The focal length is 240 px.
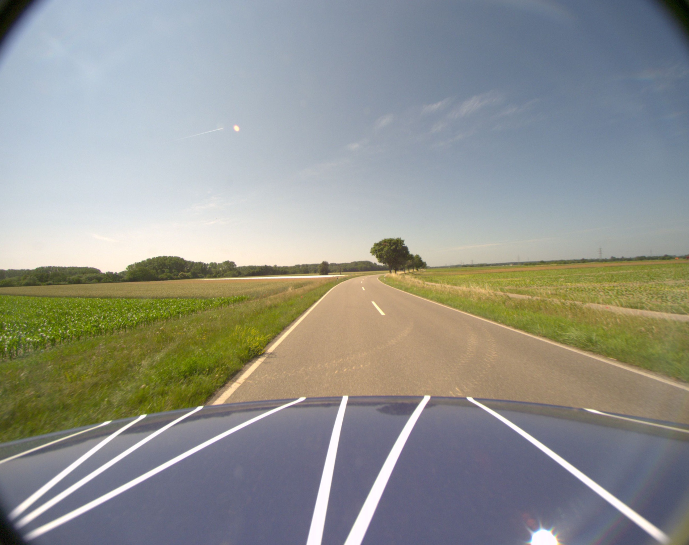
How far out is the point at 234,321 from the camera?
8794 millimetres

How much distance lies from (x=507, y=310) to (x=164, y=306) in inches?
922

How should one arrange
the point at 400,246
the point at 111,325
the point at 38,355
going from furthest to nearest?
the point at 400,246
the point at 111,325
the point at 38,355

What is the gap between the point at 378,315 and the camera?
9270 mm

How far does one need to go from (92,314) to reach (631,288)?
44330mm

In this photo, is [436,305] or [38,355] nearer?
[38,355]

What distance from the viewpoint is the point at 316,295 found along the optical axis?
1491 centimetres

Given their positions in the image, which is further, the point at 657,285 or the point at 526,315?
the point at 657,285

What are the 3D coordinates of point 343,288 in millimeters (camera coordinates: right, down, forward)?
(-270, 1290, 24114)

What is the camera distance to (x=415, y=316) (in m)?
8.89

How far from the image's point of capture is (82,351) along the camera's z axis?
710 centimetres

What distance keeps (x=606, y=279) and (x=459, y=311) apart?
42253mm

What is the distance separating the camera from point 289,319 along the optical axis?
7851 mm

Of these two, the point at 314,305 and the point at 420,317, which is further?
the point at 314,305

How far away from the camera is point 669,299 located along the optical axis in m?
14.8

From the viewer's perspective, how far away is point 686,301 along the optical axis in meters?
14.2

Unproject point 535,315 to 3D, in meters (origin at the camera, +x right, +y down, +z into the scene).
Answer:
(6.39, 1.37, 8.15)

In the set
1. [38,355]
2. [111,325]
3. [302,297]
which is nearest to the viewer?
[38,355]

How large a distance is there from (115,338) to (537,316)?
15.5m

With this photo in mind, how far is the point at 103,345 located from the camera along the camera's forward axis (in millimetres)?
7556

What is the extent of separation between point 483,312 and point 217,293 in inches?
1046

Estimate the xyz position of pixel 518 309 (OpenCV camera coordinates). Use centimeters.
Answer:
(642, 128, 900)

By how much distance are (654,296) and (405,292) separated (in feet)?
54.9
